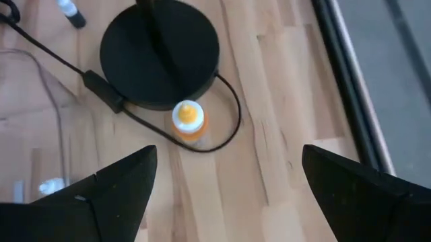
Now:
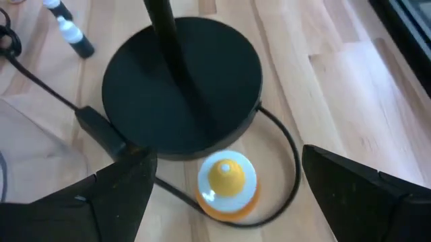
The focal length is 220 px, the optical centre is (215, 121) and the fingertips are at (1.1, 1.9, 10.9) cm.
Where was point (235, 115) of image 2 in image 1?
[199, 80]
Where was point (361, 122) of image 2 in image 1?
[286, 87]
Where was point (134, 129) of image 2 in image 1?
[127, 88]
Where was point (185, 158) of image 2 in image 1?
[164, 109]
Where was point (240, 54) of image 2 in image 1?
[203, 32]
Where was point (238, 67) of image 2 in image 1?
[201, 43]
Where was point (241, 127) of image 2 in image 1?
[203, 87]
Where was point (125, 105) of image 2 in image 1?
[119, 70]
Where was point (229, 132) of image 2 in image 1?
[194, 91]
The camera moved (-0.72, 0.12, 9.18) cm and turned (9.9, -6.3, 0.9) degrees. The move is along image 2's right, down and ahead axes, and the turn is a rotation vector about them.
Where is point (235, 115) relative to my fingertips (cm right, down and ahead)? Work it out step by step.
Match in image 1: (199, 80)
Lens distortion: small
Without the rotation = (199, 80) rotated by (-9.9, 6.3, -0.9) degrees = (223, 119)
Parallax in x = 223 − 235 = -12 px
Pixels from centre = 223 − 215 = 8 px
Depth = (focal length × move right − pixels from centre × move ahead) / parallax = (220 × (-0.72) − 8 × 9.18) / (-12) = (-158.4 − 73.44) / (-12) = -231.84 / (-12) = 19.3 cm
Right of the camera = (x − centre x) × depth / focal length = (235 − 215) × 19.3 / 220 = 1.8 cm
Down from the camera = (y − centre y) × depth / focal length = (115 − 121) × 19.3 / 220 = -0.5 cm
Offset = (right, down, depth) − fingertips = (1.8, -0.5, 19.3) − (1.1, 1.9, 10.9) = (0.7, -2.4, 8.4) cm
Is that point where the fingertips would close? no
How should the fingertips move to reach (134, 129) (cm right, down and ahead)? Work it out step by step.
Match in image 1: (127, 88)
Lens distortion: small
Without the rotation = (127, 88) rotated by (-9.9, 6.3, -0.9) degrees = (155, 128)
Parallax in x = 155 − 134 = 21 px
Pixels from centre = 155 − 215 = -60 px
Depth = (focal length × move right − pixels from centre × move ahead) / parallax = (220 × (-0.72) − (-60) × 9.18) / 21 = (-158.4 − (-550.8)) / 21 = 392.4 / 21 = 18.7 cm
Right of the camera = (x − centre x) × depth / focal length = (134 − 215) × 18.7 / 220 = -6.9 cm
Down from the camera = (y − centre y) × depth / focal length = (129 − 121) × 18.7 / 220 = 0.7 cm
Offset = (right, down, depth) − fingertips = (-6.9, 0.7, 18.7) − (1.1, 1.9, 10.9) = (-8.0, -1.2, 7.8) cm
Is that point where the fingertips would close? no
